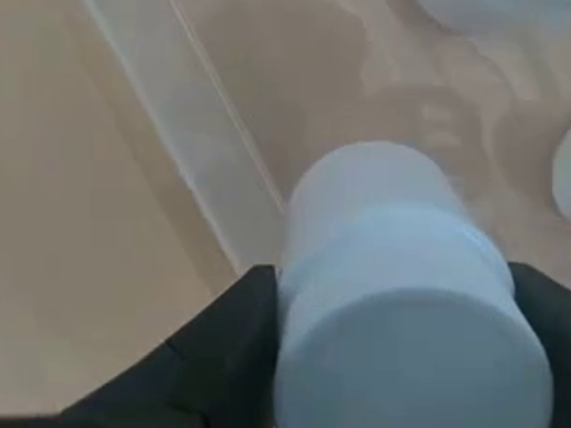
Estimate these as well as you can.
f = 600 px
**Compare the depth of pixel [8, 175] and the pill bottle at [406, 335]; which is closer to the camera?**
The pill bottle at [406, 335] sits closer.

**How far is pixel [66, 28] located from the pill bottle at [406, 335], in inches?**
They're about 5.6 in apart.

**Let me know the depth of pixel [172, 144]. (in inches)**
Roughly 7.1 in.

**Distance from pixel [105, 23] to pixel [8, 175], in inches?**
2.2 in or so.

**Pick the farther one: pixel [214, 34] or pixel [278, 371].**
Pixel [214, 34] is more distant.

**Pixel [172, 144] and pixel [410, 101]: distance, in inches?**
It comes to 2.8 in.

